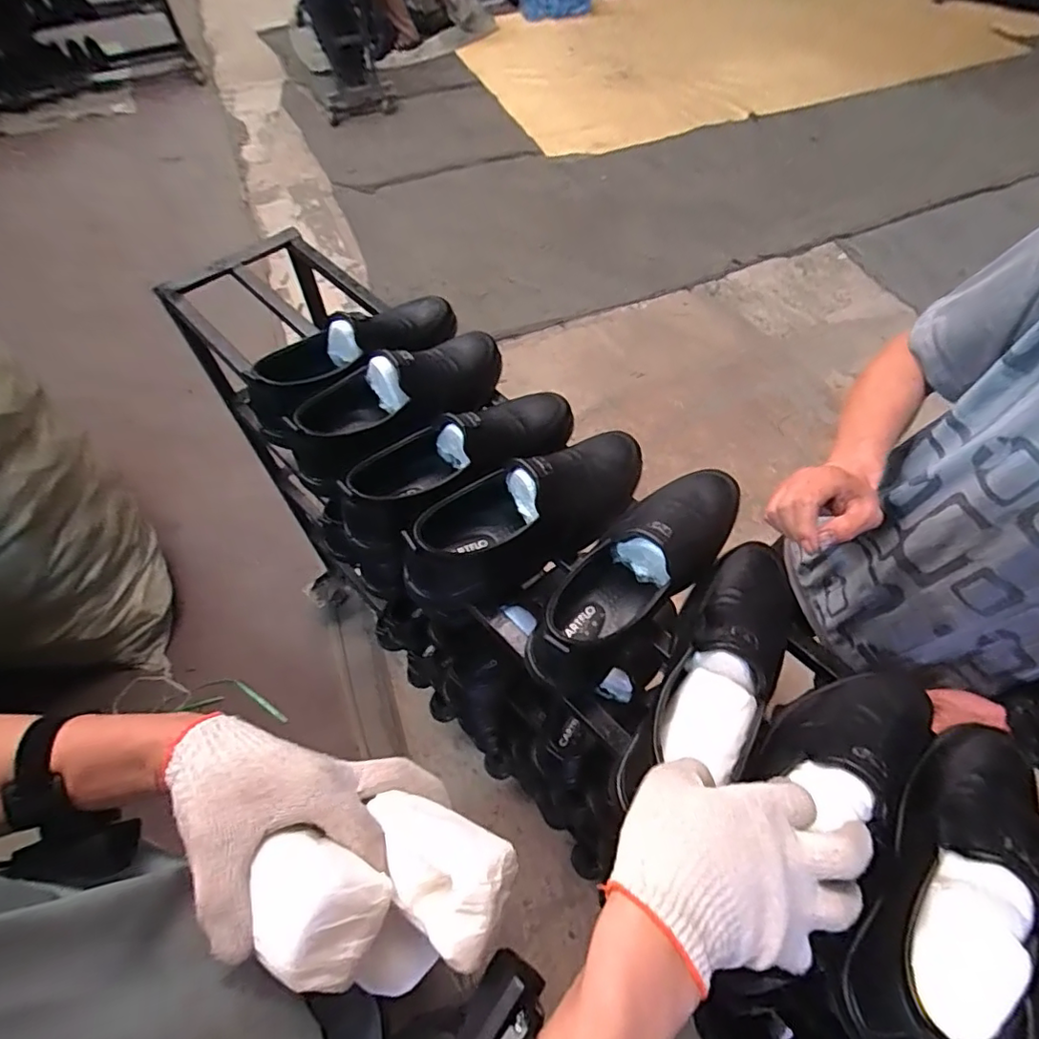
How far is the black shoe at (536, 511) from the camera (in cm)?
58.4
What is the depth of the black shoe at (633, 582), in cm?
54.4
